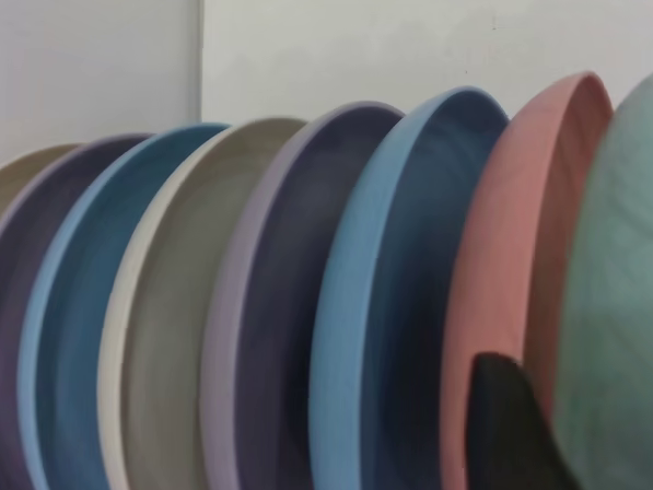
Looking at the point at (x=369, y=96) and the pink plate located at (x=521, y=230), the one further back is the point at (x=369, y=96).
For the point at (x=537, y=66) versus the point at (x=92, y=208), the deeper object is the point at (x=537, y=66).
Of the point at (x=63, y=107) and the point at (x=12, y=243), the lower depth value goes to the point at (x=12, y=243).
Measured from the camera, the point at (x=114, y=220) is 25.2 cm away.
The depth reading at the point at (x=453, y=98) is 25.3 cm.
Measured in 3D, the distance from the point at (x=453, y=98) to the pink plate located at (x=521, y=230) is 10.4 cm.
